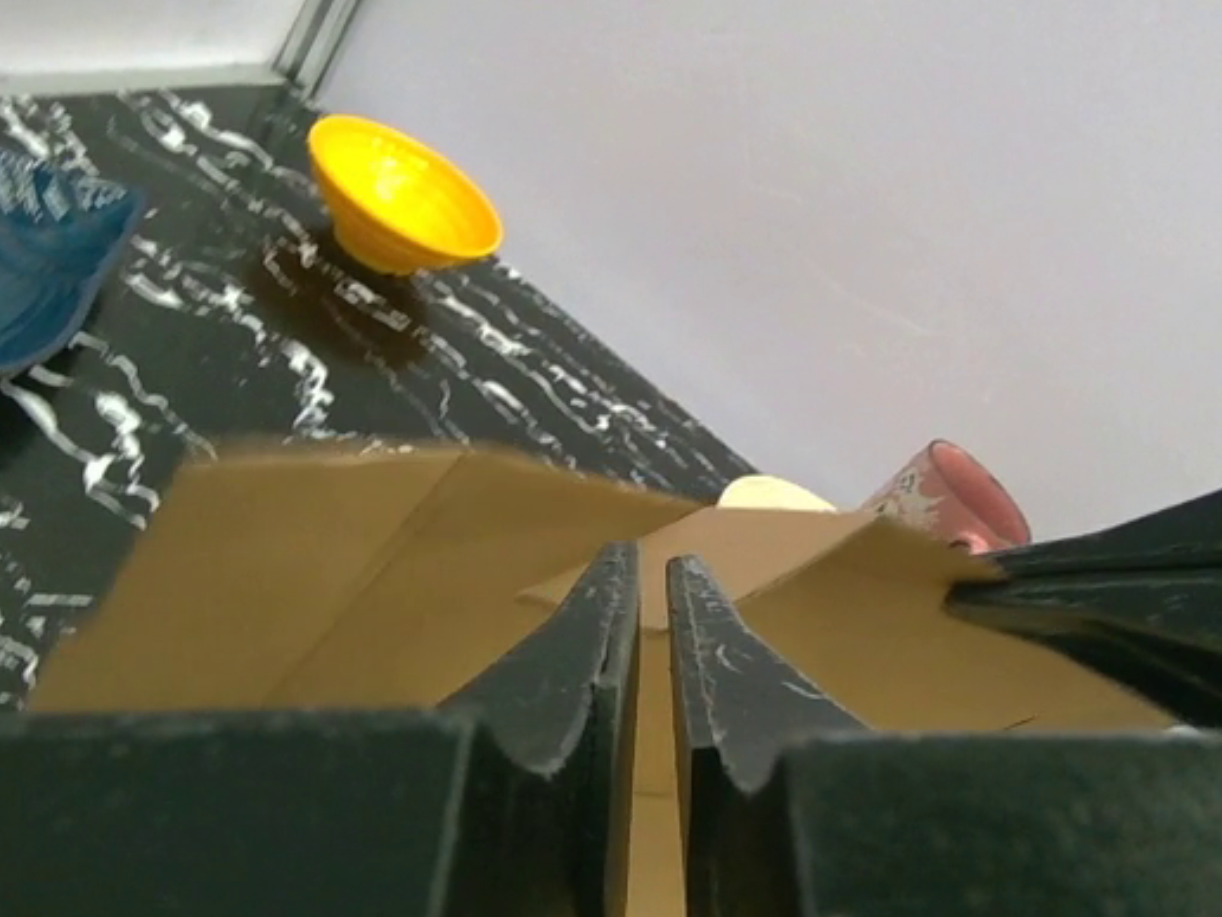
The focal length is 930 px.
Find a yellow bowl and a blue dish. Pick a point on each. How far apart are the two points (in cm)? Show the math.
Yellow bowl: pixel (446, 221), depth: about 59.1 cm
Blue dish: pixel (15, 242), depth: about 38.4 cm
Gap across the image: about 14.5 cm
Depth gap = 59.1 - 38.4 = 20.7 cm
Total distance = sqrt(gap across the image^2 + depth gap^2) = sqrt(14.5^2 + 20.7^2) = 25.3 cm
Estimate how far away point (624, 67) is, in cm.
67.6
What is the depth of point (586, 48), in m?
0.678
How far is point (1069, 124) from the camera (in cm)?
61.5
